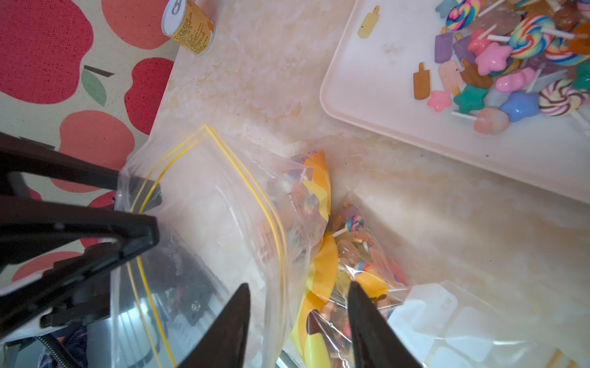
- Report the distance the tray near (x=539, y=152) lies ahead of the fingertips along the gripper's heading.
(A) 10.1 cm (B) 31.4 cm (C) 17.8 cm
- (A) 10.1 cm
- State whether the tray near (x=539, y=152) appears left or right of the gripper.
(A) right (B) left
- (A) right
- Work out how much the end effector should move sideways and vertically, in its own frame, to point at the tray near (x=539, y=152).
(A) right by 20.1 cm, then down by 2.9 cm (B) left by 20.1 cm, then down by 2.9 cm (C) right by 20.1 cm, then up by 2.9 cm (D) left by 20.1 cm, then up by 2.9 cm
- (C) right by 20.1 cm, then up by 2.9 cm
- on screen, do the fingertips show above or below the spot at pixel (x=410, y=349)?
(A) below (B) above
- (B) above
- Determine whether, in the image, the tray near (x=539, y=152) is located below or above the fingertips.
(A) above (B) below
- (A) above
